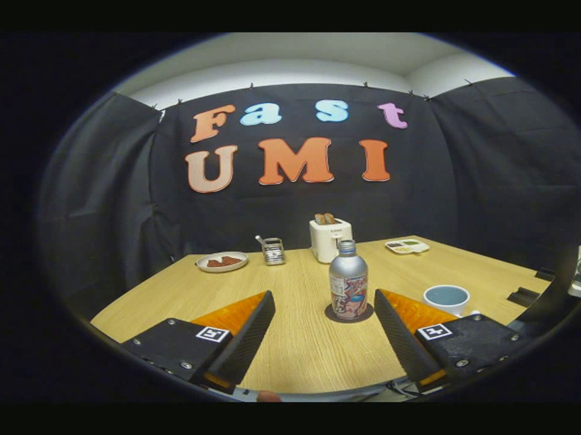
Question: Which is further into the scene, the white toaster located at column 330, row 238 or the bottle located at column 348, row 281?
Answer: The white toaster

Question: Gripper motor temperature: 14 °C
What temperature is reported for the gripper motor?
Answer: 14 °C

Question: Check whether the distance from the camera to the small tray located at column 407, row 246 is below 0.3m.
Answer: No

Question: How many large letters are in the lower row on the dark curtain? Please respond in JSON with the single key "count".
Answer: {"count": 3}

Question: The dark round coaster located at column 332, row 316 vs the small metal holder located at column 273, row 251: is the first one nearer the camera?
Answer: Yes

Question: distance camera the wooden table located at column 301, row 351
Report lengths in m.
Answer: 0.237m

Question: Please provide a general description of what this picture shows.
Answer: A gripper with orange and black fingers faces a metallic bottle on a wooden table, with a toaster, a plate, a cup and other items nearby and colourful letters on a dark curtain behind.

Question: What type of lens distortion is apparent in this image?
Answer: Strong fisheye distortion

